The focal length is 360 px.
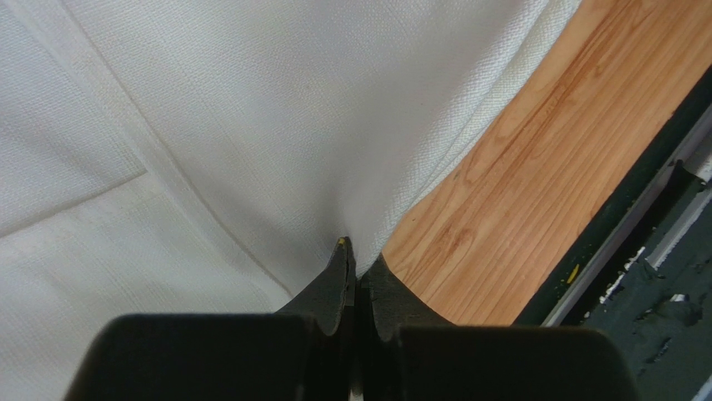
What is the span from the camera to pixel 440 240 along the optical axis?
0.561 feet

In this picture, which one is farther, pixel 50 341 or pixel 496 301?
pixel 496 301

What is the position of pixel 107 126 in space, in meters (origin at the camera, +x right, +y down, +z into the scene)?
(-0.090, -0.027, 0.127)

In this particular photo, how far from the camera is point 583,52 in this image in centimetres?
16.9

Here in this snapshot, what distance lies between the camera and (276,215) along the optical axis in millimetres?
145

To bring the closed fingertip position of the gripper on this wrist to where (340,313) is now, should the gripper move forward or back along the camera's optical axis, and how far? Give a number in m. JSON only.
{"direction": "back", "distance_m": 0.072}

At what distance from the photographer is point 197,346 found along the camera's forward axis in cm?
3.2

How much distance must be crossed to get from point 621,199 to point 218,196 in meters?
0.211

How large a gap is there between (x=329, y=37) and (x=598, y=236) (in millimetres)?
184

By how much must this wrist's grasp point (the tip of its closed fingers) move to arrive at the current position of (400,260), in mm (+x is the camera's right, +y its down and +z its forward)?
(19, 7, 19)

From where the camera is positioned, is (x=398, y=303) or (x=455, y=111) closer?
(x=398, y=303)

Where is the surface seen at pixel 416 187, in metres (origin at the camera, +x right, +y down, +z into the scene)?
(0.018, -0.005, 0.118)

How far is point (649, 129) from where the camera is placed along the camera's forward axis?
0.621 feet

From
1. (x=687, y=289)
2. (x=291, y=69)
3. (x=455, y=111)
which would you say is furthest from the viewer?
(x=687, y=289)

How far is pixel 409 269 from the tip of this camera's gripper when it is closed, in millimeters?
33

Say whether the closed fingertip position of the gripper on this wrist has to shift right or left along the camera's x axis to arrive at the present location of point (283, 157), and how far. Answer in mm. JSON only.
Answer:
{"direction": "left", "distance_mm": 30}

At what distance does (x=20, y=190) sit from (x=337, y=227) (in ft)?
0.370

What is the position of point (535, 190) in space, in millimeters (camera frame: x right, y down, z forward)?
(87, -7, 179)

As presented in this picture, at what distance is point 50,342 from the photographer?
13.4 cm

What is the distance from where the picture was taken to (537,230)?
7.24 inches

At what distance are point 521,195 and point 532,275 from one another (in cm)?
4.5

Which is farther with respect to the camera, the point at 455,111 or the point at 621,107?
the point at 621,107

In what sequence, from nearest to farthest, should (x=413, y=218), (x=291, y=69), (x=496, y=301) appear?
(x=291, y=69)
(x=413, y=218)
(x=496, y=301)

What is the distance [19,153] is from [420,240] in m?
0.155

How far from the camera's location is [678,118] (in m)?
0.198

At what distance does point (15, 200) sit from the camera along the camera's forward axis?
124 millimetres

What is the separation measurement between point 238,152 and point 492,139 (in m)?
0.112
